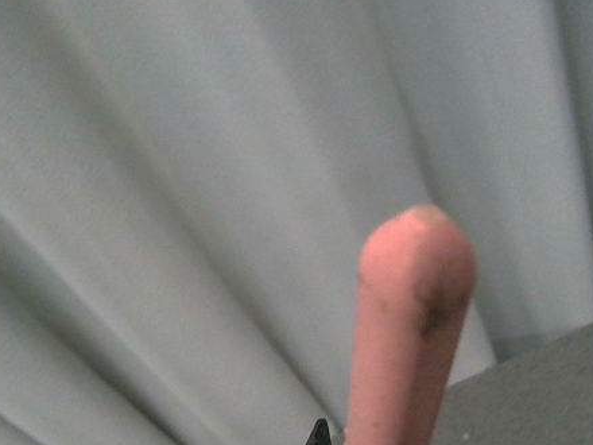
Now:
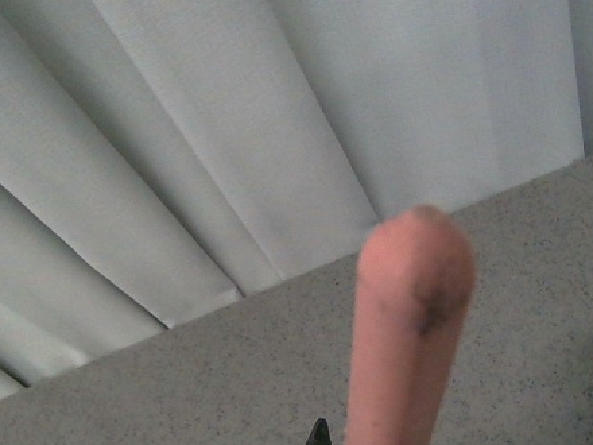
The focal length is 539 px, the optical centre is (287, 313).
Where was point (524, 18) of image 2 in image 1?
hidden
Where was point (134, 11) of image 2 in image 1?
[118, 306]
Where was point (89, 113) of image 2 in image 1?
[84, 357]
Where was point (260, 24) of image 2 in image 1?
[216, 300]
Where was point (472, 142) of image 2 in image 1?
hidden
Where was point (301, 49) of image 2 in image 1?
[252, 304]
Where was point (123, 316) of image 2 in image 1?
out of view
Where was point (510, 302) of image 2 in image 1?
out of view
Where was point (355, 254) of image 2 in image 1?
out of view
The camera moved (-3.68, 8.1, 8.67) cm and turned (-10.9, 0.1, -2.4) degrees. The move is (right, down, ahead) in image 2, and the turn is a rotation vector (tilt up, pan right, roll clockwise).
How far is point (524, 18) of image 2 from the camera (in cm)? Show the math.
Match in image 1: hidden, so can't triangulate
Depth ≈ 32.8 cm
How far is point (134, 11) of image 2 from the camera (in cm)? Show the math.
Match in image 1: (118, 306)
Lens distortion: small
With the camera's turn undone = (118, 306) rotated by (10.9, -0.1, 2.4) degrees = (116, 195)
Disparity in y = 195 − 11 = 184 px
Pixels from centre = 195 − 313 = -118 px
Depth = (focal length × move down − pixels from centre × move ahead) ÷ disparity = (539 × 8.1 − (-118) × 8.67) ÷ 184 = (4365.9 − (-1023.06)) ÷ 184 = 5388.96 ÷ 184 = 29.3 cm
